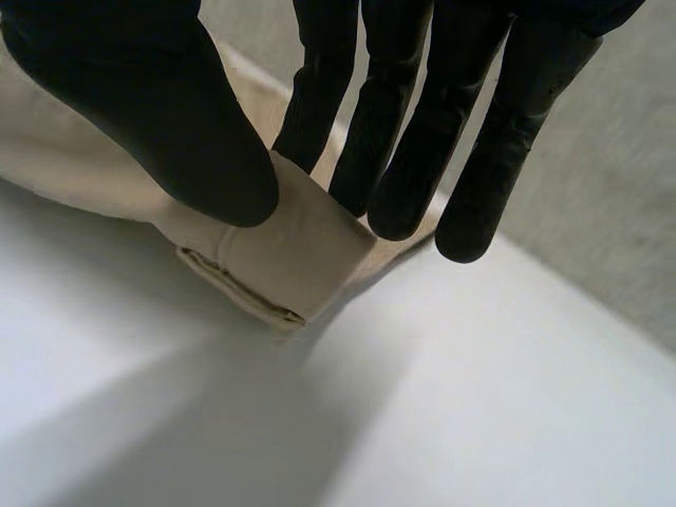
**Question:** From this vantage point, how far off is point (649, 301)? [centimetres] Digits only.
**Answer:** 58.7

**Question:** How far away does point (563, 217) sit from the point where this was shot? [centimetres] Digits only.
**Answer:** 61.5

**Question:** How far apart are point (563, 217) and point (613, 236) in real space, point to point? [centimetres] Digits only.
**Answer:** 7.0

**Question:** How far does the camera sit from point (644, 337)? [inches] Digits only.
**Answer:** 23.3

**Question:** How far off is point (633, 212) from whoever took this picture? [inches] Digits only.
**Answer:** 22.6

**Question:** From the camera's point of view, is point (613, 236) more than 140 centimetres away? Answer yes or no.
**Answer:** no

